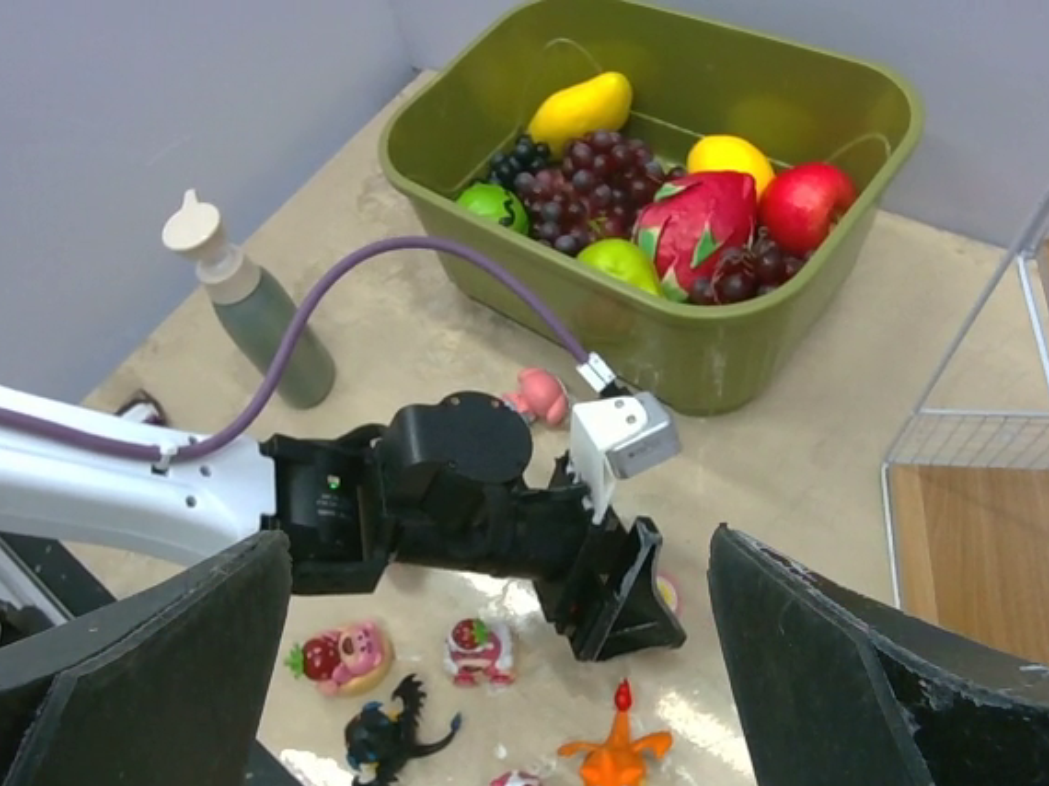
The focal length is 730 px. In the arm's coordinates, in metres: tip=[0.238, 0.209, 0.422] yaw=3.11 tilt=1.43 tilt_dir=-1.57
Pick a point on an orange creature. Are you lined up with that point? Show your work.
Orange creature: pixel (611, 772)
Going straight down, the gripper lands at: (616, 773)
Gap right in the image: about -0.003 m
Gap up in the image: about 0.001 m
Image right, in the arm's axes = (cos(yaw), sin(yaw)) = (cos(3.11), sin(3.11)) = (-1.000, 0.032)
Image up, in the arm's axes = (-sin(yaw), cos(yaw)) = (-0.032, -1.000)
Move = gap right * image right + gap up * image up = -0.003 * (-1.000, 0.032) + 0.001 * (-0.032, -1.000) = (0.003, -0.001) m
Goal = tip + move = (0.238, 0.209) + (0.003, -0.001) = (0.241, 0.208) m
Distance to move = sqrt(0.003^2 + (-0.001)^2) = 0.003 m
Lined up (within 0.02 m)? 0.003 < 0.02, so yes
